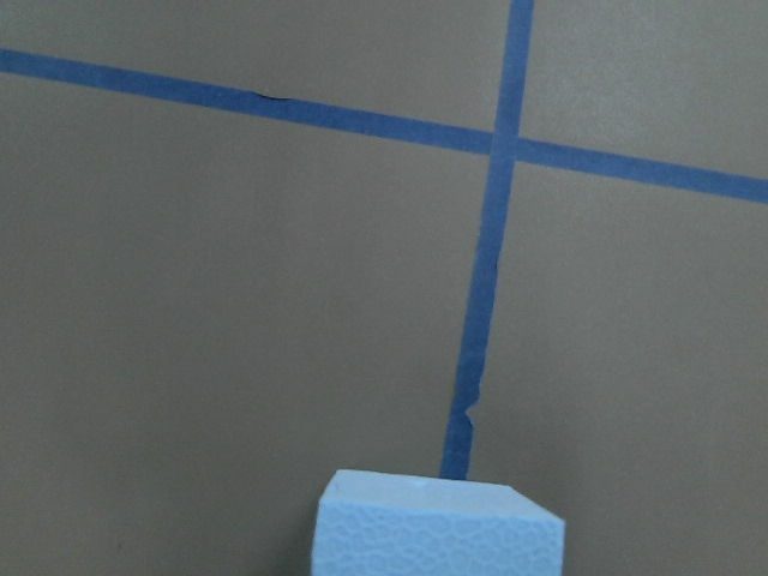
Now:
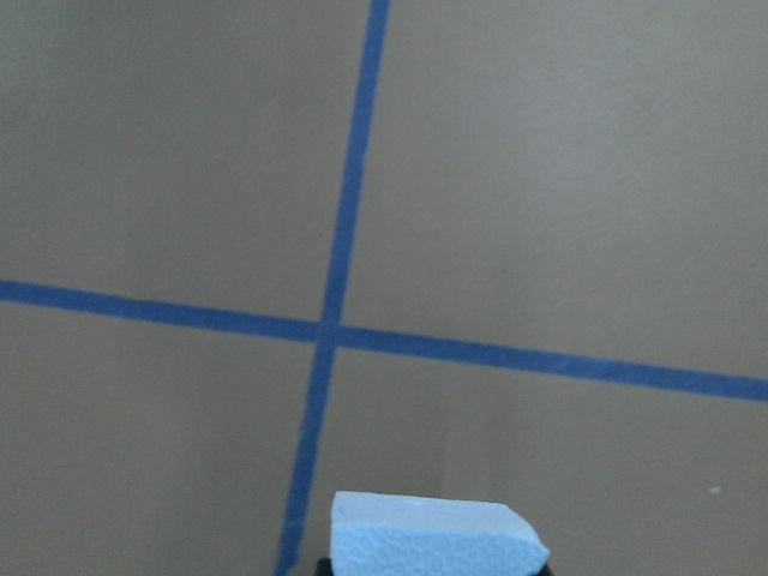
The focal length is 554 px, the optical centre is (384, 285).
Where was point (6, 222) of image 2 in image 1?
[93, 41]
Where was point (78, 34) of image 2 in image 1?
out of view
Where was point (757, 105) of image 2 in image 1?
out of view
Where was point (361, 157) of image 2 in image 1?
out of view
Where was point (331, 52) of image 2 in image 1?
out of view
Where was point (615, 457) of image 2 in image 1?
out of view
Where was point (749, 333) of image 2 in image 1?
out of view
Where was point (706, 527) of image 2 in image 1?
out of view
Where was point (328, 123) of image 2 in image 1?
out of view
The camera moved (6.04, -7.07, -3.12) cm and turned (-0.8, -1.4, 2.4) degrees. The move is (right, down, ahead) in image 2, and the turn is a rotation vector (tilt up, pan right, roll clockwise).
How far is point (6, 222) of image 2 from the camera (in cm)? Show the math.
In image 1: (93, 41)
Lens distortion: small
Corrected for the turn = (93, 41) rotated by (0.8, 1.4, -2.4) degrees = (98, 47)
Shift in y = 47 − 222 = -175 px
Pixels from centre = 47 − 285 = -238 px
Depth = (focal length × move down − pixels from centre × move ahead) / shift = (554 × (-7.07) − (-238) × (-3.12)) / (-175) = (-3916.78 − 742.56) / (-175) = -4659.34 / (-175) = 26.6 cm
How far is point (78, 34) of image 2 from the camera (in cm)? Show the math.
In image 1: out of view, so can't triangulate
Estimated depth ≈ 28.1 cm
